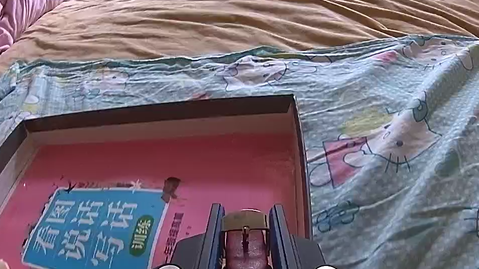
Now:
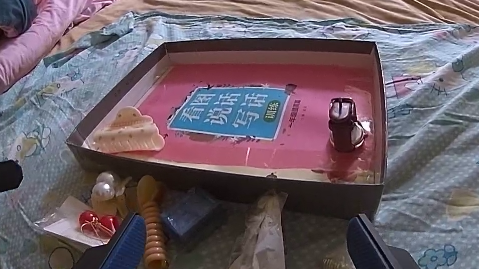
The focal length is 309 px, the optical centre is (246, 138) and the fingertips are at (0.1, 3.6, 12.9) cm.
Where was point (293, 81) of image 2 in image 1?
[177, 171]
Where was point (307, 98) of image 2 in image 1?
[194, 204]
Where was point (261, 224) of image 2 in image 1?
out of view
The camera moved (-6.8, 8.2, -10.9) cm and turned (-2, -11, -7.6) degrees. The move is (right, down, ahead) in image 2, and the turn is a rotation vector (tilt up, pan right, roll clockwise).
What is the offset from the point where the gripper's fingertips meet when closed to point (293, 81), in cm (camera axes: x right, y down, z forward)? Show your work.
In image 1: (177, 171)
Lens distortion: small
Without the rotation = (177, 171) rotated by (2, 11, 7.6) degrees = (234, 154)
Shift in y = 154 − 81 = 73 px
Pixels from centre = 154 − 138 = 16 px
Depth = (focal length × move down − pixels from centre × move ahead) ÷ shift = (309 × 8.2 − 16 × (-10.9)) ÷ 73 = (2533.8 − (-174.4)) ÷ 73 = 2708.2 ÷ 73 = 37.1 cm
Right of the camera ≈ 5.9 cm
Down from the camera ≈ -7.0 cm
From the fingertips = (right, down, depth) − fingertips = (5.9, -7.0, 37.1) − (0.1, 3.6, 12.9) = (5.8, -10.6, 24.2) cm
Is that point where the fingertips would close? no
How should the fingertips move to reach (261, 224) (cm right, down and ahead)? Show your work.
In image 1: out of view, so can't triangulate
Depth ≈ 19.8 cm
Right of the camera ≈ 1.0 cm
Down from the camera ≈ 5.7 cm
From the fingertips = (right, down, depth) − fingertips = (1.0, 5.7, 19.8) − (0.1, 3.6, 12.9) = (0.9, 2.1, 6.9) cm
Is that point where the fingertips would close? no
